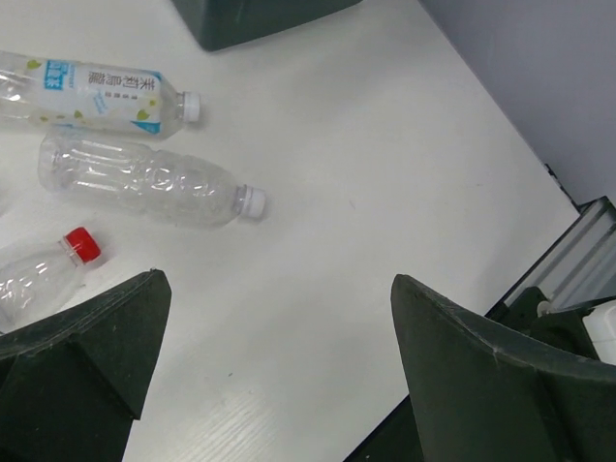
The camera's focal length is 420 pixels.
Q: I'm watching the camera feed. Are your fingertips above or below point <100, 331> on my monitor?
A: above
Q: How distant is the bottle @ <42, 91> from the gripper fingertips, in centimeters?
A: 35.4 centimeters
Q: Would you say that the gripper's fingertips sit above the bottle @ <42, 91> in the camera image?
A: no
